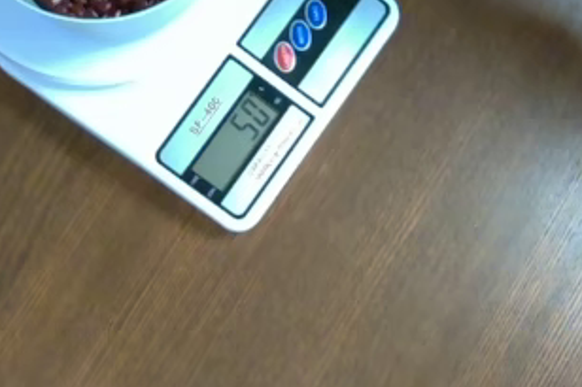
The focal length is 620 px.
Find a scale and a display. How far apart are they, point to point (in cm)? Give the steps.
Scale: at (239, 80), depth ≈ 31.8 cm
Display: at (250, 121), depth ≈ 31.9 cm
Difference across the image ≈ 2.2 cm
Depth difference = 31.9 - 31.8 = 0.1 cm
Total distance = sqrt(difference across the image^2 + depth difference^2) = sqrt(2.2^2 + 0.1^2) = 2.2 cm
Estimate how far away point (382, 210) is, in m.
0.334
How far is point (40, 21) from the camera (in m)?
0.279
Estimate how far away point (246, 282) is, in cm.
33.0
